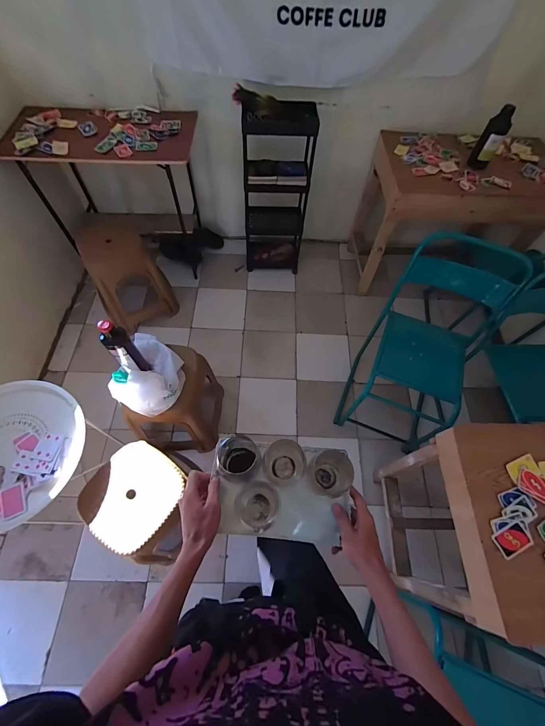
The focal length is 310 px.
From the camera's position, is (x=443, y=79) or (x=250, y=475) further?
(x=443, y=79)

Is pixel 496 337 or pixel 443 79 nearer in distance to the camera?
pixel 443 79

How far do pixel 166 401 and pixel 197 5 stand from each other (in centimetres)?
139.6

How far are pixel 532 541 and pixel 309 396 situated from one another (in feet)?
3.246

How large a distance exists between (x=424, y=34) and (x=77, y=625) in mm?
2603

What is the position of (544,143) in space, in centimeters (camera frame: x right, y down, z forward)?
(121.5, -98.3, 139.8)

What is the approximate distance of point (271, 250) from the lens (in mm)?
1913

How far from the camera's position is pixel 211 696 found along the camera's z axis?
0.946 ft

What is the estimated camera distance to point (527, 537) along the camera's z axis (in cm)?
73.0

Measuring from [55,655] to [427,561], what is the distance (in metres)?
1.428

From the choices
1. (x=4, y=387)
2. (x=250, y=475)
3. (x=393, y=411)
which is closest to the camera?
(x=250, y=475)

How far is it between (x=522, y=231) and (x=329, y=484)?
5.833ft

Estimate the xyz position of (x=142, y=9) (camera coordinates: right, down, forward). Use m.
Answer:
(-0.491, -1.337, 1.180)

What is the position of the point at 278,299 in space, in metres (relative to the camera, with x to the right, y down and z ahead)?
(0.034, -0.373, 1.848)

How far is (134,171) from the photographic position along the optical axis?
69.52 inches

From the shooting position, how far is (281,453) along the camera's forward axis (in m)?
0.643

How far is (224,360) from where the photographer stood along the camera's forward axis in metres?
2.115

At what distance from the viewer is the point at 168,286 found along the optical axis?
169.9 cm

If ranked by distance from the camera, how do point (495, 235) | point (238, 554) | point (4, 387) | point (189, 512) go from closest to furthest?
point (189, 512) < point (4, 387) < point (238, 554) < point (495, 235)

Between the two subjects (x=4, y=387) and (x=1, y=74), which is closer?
(x=4, y=387)

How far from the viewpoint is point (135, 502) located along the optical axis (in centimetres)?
94.0

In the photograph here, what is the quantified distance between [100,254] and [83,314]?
0.537 metres

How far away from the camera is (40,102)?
4.565 ft
